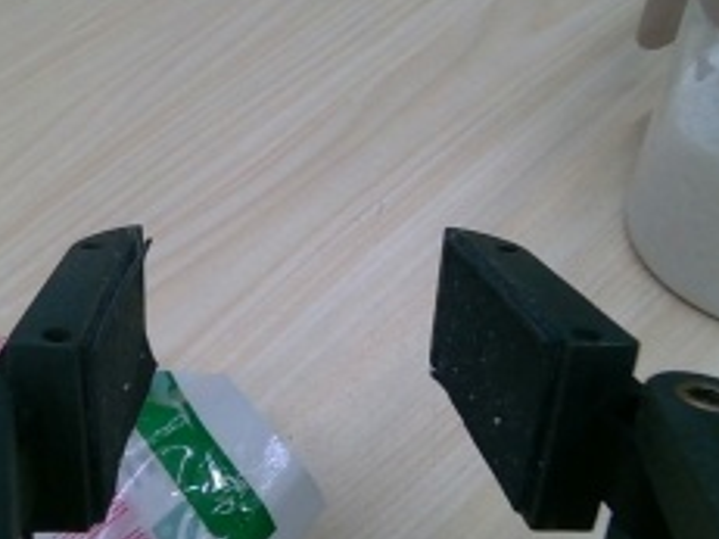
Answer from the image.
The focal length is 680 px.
Measured from the camera, point [29, 272] is 23.2 cm away.
When point [393, 207] and the packet @ [197, 481] are compared by distance to the camera, the closer is the packet @ [197, 481].
The camera sees point [101, 300] at a depth of 8.0 cm.
Point [378, 154] and point [315, 32] differ in depth, and the closer of them is point [378, 154].
In this image, the depth of point [60, 194] is roughly 25.7 cm.
